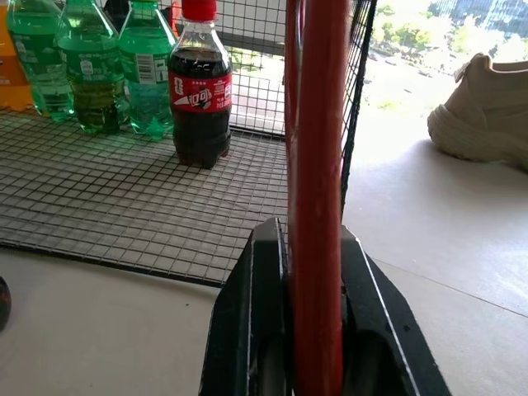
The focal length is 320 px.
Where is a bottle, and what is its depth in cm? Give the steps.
Position in the image: (200, 63)
Endpoints: (170, 84), (230, 84)
Size in pixels = 230 − 170 = 60 px
Actual size ≈ 5.4 cm
Depth = focal length × actual size ÷ size in pixels = 320 × 5.4 ÷ 60 = 28.8 cm
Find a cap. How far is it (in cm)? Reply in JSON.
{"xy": [196, 14], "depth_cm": 26.8}
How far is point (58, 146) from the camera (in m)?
0.340
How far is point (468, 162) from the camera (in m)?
0.436
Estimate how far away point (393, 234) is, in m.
0.297
